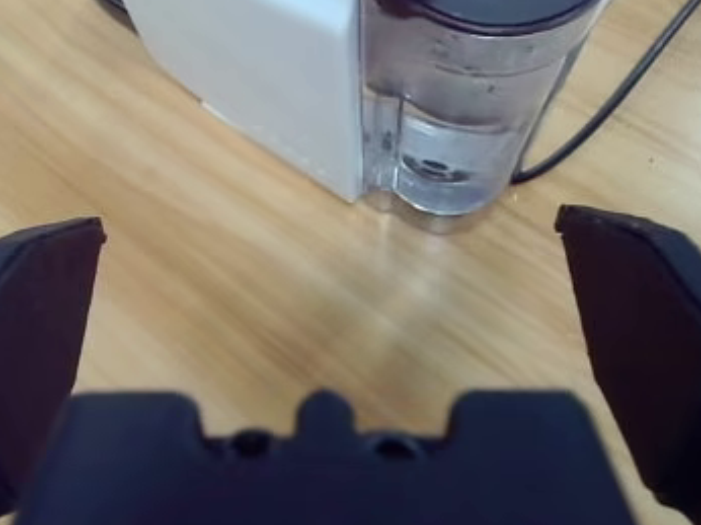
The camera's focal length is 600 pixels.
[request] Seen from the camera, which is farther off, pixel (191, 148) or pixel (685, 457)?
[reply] Pixel (191, 148)
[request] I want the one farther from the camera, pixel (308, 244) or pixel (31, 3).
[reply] Pixel (31, 3)
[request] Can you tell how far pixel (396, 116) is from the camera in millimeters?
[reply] 262mm
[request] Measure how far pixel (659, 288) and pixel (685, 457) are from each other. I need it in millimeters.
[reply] 25mm
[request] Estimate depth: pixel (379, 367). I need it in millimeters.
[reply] 319mm
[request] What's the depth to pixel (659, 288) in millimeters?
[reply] 95mm
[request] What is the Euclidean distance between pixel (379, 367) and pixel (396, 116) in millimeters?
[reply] 132mm
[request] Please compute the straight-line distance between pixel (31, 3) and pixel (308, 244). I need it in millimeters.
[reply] 285mm
